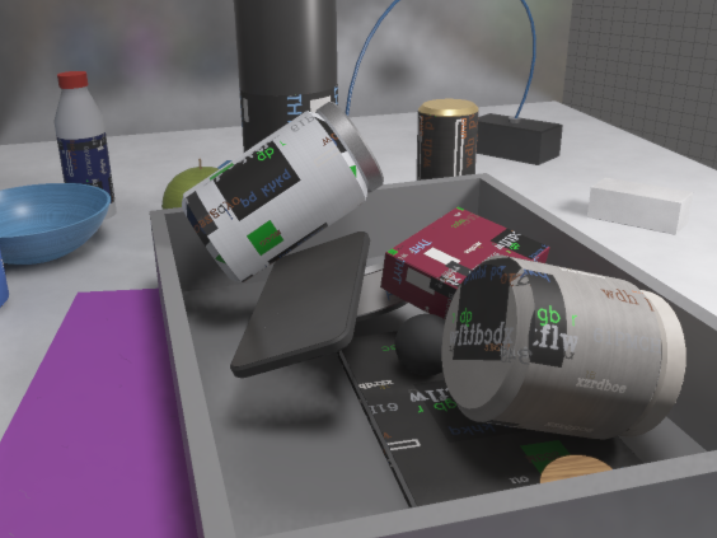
[request] Out of the phone at (305, 307) and the point at (413, 61), which is closer in?
[reply] The phone at (305, 307).
[request] Tell me how far into the scene the box at (450, 258) sits, measured from the camera.
[reply] 516 millimetres.
[request] Can you tell if the bottle at (83, 136) is closer to the camera than the point at (523, 419)? True or false?
[reply] False.
[request] how far away is the point at (439, 392) from the camera in this shot
[reply] 488 millimetres.
[request] How far are the point at (534, 462) and the box at (450, 258) from each other?
[reply] 146 millimetres.
